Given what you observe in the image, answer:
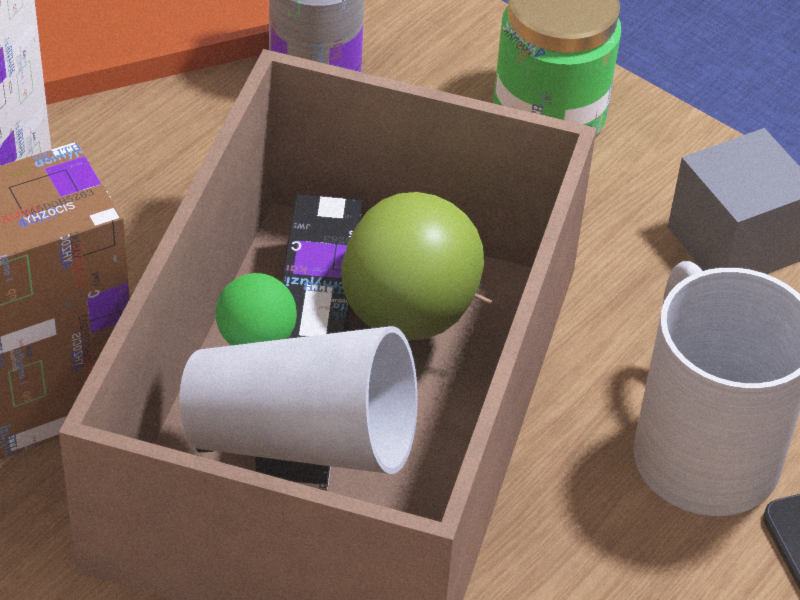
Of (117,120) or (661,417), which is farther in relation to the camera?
(117,120)

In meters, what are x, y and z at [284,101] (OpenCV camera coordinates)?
(-0.068, -0.117, 1.203)

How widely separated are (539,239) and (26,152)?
1.012ft

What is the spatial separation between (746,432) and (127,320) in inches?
12.92

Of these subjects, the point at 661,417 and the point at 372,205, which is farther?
the point at 372,205

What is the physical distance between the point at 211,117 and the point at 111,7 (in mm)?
127

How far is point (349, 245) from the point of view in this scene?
3.737 feet

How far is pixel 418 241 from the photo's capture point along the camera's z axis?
1114 mm

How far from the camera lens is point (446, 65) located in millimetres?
1368

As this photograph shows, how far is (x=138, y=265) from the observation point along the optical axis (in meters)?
1.233

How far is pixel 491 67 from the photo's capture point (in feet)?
4.489

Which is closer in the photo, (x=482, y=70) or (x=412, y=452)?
(x=412, y=452)

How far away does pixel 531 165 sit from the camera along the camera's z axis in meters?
1.182

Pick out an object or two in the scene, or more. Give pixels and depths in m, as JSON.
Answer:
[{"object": "cube", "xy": [739, 205], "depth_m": 1.205}, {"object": "cup", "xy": [306, 399], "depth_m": 1.008}]

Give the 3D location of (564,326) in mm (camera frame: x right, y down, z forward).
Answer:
(98, 16, 1216)

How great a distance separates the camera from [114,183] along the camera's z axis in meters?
1.279

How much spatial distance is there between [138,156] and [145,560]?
0.332 m

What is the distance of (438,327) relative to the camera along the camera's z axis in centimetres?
113.6
